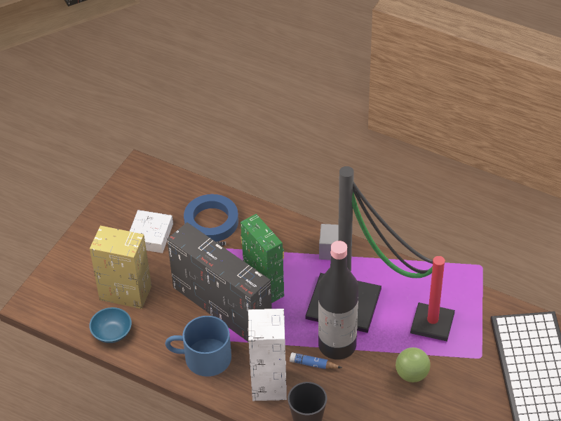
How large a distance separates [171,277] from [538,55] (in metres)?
1.447

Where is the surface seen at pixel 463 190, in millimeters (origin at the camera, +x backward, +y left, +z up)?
(-4182, -550, 60)

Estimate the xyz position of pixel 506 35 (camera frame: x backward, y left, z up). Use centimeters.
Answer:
(-389.6, -63.2, 48.9)

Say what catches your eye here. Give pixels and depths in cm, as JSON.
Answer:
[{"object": "bowl", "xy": [110, 325], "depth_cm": 280.6}, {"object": "marker", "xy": [312, 361], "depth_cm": 272.2}]

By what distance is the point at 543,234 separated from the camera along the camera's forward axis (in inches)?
159.93

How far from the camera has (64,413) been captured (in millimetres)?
3692

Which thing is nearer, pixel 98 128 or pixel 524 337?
pixel 524 337

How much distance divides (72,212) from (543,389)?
1.893 m

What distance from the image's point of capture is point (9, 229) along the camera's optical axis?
13.512 ft

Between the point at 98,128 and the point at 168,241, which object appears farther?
the point at 98,128

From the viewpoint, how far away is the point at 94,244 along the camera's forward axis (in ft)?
8.968

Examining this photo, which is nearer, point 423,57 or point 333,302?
point 333,302

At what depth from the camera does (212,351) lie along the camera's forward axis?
2759mm

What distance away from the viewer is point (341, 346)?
2713 millimetres

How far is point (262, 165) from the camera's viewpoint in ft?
13.992

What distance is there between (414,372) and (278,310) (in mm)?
301

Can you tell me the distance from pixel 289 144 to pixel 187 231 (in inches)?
62.79

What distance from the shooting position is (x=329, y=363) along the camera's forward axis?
8.925ft
